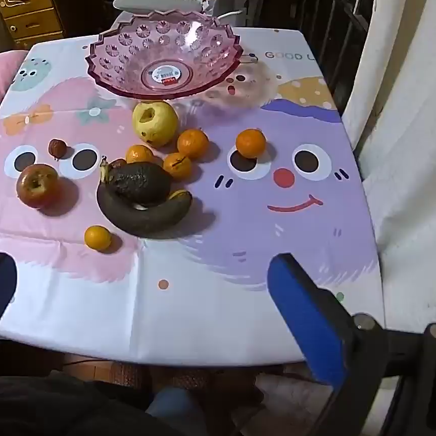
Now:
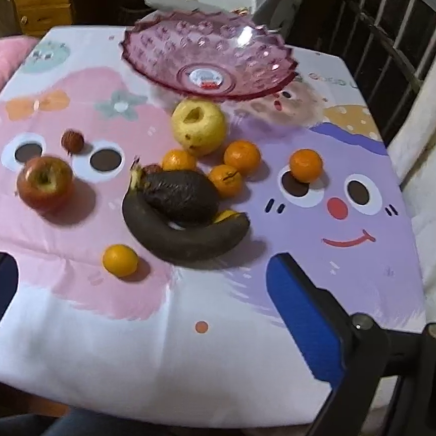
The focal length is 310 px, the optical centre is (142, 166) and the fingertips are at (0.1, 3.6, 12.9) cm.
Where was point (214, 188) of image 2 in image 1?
[167, 173]
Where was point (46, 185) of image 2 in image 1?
[37, 188]
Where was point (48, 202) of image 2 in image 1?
[41, 200]
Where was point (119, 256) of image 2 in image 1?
[95, 234]
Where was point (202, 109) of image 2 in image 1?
[153, 109]
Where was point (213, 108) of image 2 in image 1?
[163, 106]
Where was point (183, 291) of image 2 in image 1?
[147, 257]
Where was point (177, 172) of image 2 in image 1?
[134, 164]
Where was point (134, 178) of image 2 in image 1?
[103, 173]
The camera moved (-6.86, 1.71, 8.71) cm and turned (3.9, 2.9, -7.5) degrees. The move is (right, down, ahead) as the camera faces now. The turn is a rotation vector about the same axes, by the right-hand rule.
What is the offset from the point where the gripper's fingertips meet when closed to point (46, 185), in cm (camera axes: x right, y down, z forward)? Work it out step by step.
Same point in image 1: (37, 188)
Lens distortion: too large to triangulate
Depth: about 31.7 cm
Right of the camera: about -10.2 cm
Down from the camera: about 2.0 cm
Offset = (right, down, depth) - fingertips = (-10.2, 2.0, 31.7) - (0.1, 3.6, 12.9) = (-10.3, -1.6, 18.8) cm
Between the fingers? no
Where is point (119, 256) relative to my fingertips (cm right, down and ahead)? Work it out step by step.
Same point in image 1: (95, 234)
Lens distortion: small
Without the rotation = (95, 234) rotated by (-3.9, -2.9, 7.5) degrees = (68, 249)
Parallax in x = 68 - 119 = -51 px
Pixels from centre = 68 - 142 = -74 px
Depth = (focal length * move right - pixels from centre * move ahead) / parallax = (310 * (-6.86) - (-74) * 8.71) / (-51) = (-2126.6 - (-644.54)) / (-51) = -1482.06 / (-51) = 29.1 cm
Right of the camera: about -2.2 cm
Down from the camera: about 8.6 cm
Offset = (right, down, depth) - fingertips = (-2.2, 8.6, 29.1) - (0.1, 3.6, 12.9) = (-2.3, 5.0, 16.2) cm
Between the fingers? no
